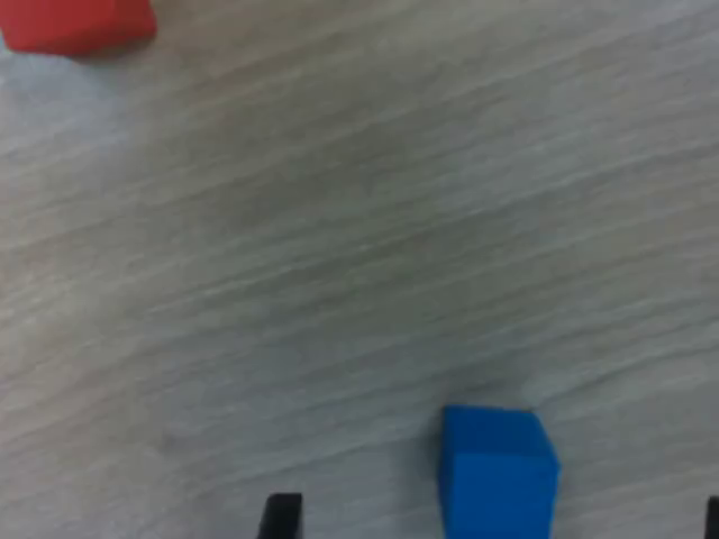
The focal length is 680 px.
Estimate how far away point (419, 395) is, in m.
0.190
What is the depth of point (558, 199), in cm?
17.6
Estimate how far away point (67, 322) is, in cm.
18.7
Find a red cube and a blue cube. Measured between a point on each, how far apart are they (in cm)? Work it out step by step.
Red cube: pixel (51, 27), depth ≈ 14.4 cm
Blue cube: pixel (500, 463), depth ≈ 16.5 cm
Offset across the image ≈ 13.8 cm
Depth offset = 16.5 - 14.4 = 2.1 cm
Distance = √(offset across the image² + depth offset²) = √(13.8² + 2.1²) = 14.0 cm
